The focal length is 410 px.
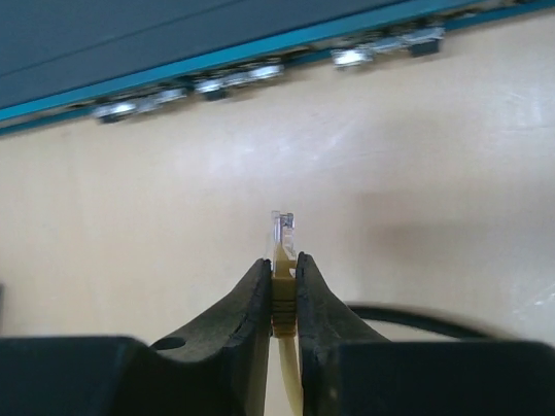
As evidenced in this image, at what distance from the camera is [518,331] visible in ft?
0.575

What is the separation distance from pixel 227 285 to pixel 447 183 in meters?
0.127

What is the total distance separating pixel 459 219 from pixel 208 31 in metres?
0.133

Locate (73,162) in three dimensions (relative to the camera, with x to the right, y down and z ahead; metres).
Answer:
(-0.125, -0.028, 0.256)

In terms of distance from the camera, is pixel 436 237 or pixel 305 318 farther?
pixel 436 237

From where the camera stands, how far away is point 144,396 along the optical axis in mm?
40

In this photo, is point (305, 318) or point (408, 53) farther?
point (408, 53)

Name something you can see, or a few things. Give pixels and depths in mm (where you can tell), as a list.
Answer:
- rack switch (226, 25): 160 mm
- black cable (421, 321)
- plug (282, 222): 145 mm

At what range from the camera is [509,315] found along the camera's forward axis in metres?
0.176

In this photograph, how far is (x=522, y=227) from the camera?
169mm

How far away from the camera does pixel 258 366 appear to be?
10.1 cm

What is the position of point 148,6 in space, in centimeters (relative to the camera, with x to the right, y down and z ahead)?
(-5.3, -8.3, 17.1)

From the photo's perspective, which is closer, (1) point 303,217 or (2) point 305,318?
(2) point 305,318

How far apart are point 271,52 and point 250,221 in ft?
0.298

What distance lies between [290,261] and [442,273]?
0.286 ft

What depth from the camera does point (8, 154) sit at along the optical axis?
275 mm

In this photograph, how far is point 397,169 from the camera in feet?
0.608

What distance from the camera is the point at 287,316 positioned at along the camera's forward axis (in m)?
0.129
